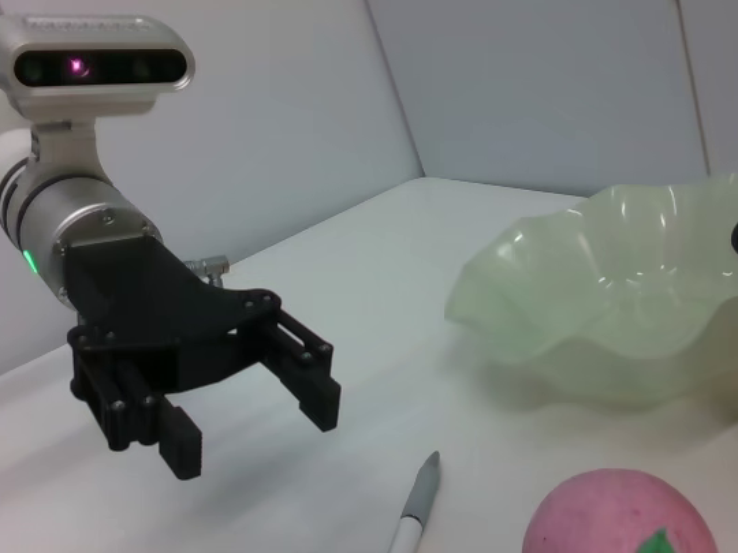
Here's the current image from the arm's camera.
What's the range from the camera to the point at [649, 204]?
~21.5 inches.
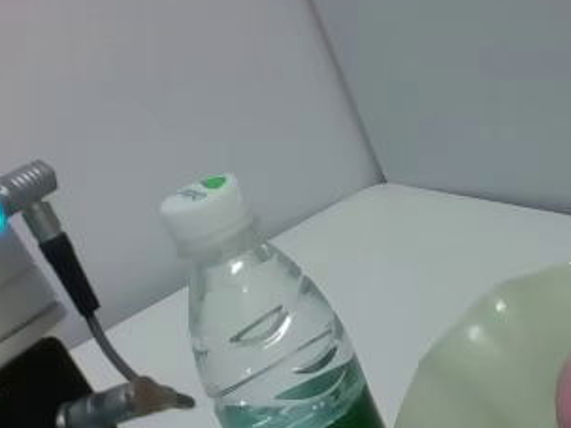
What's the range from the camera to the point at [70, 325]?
~34.6 inches.
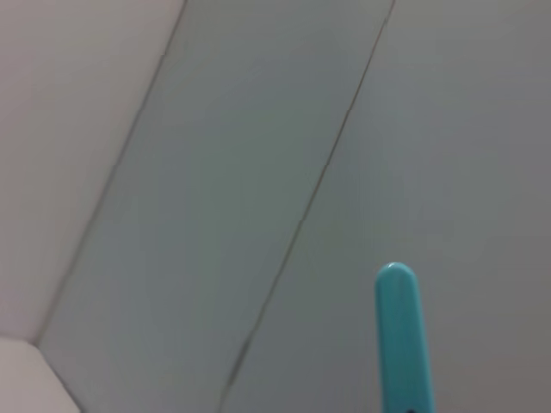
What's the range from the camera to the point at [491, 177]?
~16.9 inches.
